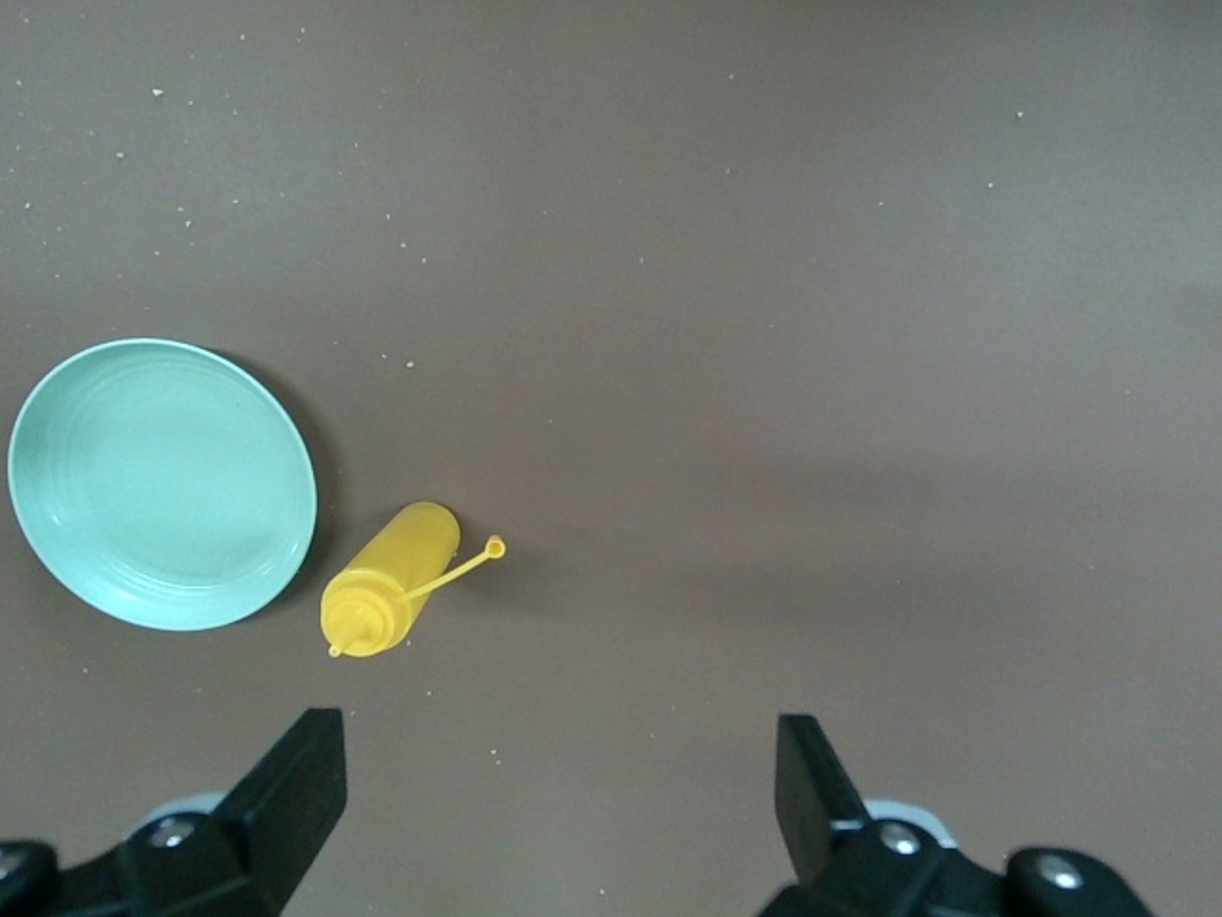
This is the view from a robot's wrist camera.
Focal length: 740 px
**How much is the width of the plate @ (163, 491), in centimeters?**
19.7 centimeters

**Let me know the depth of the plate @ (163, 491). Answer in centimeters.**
50.3 centimeters

